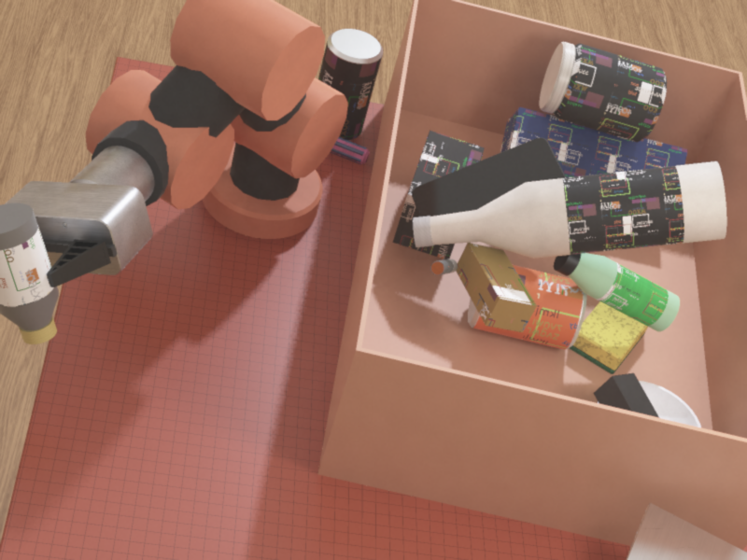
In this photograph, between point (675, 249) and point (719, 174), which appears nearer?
point (719, 174)

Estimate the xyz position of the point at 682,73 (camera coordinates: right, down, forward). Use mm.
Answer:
(368, -247, 1602)

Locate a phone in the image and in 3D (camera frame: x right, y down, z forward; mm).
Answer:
[487, 179], at (121, -106, 1422)

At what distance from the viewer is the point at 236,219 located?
4.717 feet

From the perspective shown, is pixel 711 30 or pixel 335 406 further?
pixel 711 30

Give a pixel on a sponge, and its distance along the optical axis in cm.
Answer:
(608, 337), 141.9 cm

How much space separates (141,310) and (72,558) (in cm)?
30.0

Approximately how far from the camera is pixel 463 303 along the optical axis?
144.7 centimetres

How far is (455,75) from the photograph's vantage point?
163.8 centimetres

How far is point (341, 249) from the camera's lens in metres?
1.471

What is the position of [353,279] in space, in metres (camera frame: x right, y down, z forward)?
(-0.021, -0.001, 1.426)

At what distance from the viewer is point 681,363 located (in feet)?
4.774

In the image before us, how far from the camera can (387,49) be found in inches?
121.81

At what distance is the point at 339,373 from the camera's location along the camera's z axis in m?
1.277

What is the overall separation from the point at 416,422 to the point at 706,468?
0.257 meters

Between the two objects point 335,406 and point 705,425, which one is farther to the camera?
point 705,425

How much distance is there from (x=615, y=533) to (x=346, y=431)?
0.900 feet

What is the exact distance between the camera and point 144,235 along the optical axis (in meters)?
1.205

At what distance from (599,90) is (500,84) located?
17.6cm
